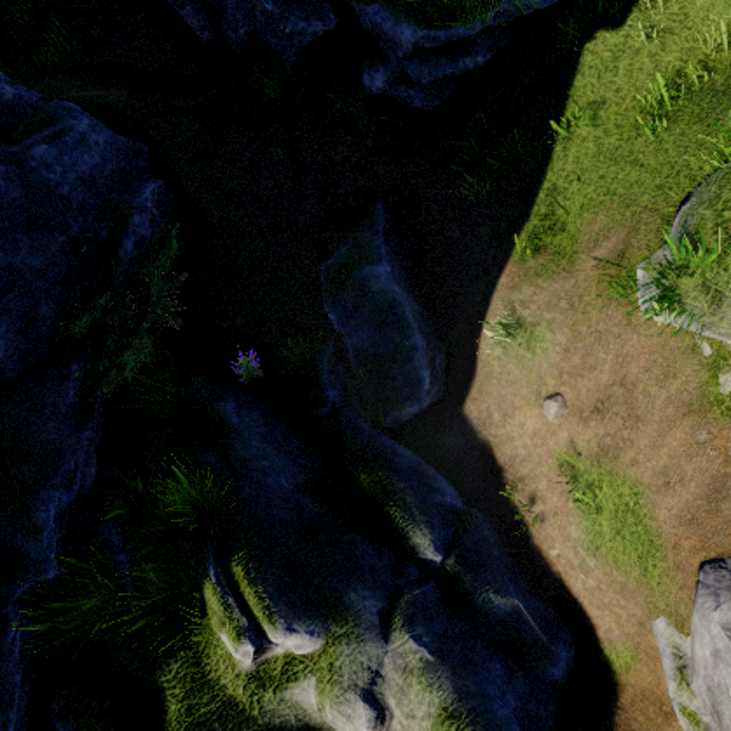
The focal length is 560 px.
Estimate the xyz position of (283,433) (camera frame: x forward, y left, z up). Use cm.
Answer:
(745, 110, -89)

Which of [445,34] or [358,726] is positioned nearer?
[358,726]

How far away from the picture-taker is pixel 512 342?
290 inches

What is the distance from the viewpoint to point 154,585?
5.96 m

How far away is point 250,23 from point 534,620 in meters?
10.5

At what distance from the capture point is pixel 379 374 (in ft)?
26.1

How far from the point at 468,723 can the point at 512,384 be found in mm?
3854

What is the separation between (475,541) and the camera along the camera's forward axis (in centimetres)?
695

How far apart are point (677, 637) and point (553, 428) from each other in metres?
2.42

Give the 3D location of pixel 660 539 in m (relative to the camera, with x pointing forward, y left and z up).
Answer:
(5.66, -2.90, -1.70)

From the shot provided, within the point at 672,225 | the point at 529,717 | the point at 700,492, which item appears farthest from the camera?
the point at 529,717

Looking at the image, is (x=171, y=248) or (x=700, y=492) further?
(x=171, y=248)

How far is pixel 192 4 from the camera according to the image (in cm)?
1020

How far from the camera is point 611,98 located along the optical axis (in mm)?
7101

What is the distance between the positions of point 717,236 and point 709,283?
0.45m

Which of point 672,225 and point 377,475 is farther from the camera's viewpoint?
point 377,475

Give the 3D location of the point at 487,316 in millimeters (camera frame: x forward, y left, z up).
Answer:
(7838, -1704, 704)

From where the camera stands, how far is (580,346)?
258 inches

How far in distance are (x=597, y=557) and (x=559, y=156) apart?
5184mm

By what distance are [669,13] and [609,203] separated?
8.13 feet

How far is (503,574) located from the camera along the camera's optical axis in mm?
6753

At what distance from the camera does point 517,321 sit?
731cm

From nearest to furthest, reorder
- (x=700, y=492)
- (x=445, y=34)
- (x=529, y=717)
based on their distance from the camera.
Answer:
(x=700, y=492) < (x=529, y=717) < (x=445, y=34)
